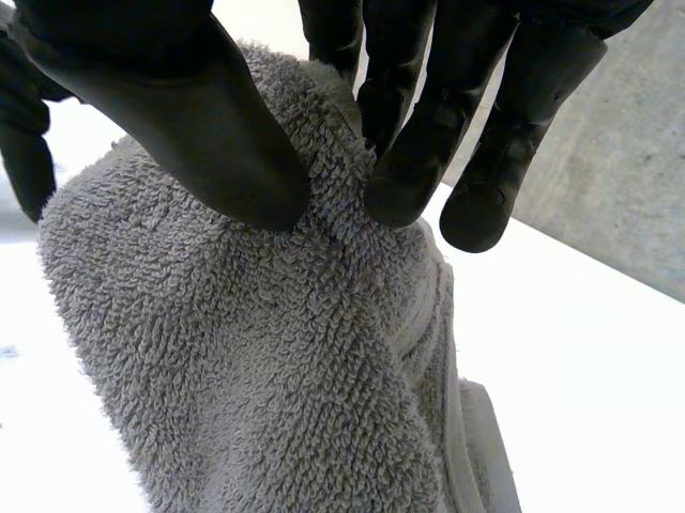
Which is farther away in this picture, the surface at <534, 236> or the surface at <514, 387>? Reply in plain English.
In this photo, of the surface at <534, 236> and the surface at <514, 387>, the more distant one is the surface at <534, 236>.
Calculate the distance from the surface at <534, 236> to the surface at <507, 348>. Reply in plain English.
Straight-line distance, the surface at <534, 236> to the surface at <507, 348>: 0.339 meters.
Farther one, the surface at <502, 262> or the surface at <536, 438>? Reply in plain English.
Seen from the camera, of the surface at <502, 262> and the surface at <536, 438> the further one is the surface at <502, 262>.
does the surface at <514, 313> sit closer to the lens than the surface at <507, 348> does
No.
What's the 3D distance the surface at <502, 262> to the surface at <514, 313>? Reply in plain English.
The real-world distance between the surface at <502, 262> and the surface at <514, 313> is approximately 0.119 meters.
